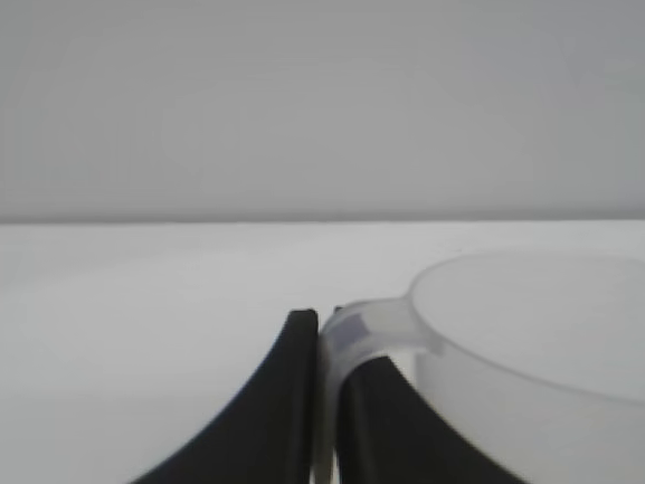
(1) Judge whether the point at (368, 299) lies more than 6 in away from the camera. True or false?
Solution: True
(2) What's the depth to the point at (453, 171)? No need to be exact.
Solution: Approximately 37 cm
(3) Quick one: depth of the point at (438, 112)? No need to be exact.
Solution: Approximately 35 cm
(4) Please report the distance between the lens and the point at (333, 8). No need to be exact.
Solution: Approximately 34 cm
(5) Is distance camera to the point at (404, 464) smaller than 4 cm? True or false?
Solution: False
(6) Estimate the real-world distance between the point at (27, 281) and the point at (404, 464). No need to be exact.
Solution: Approximately 33 cm
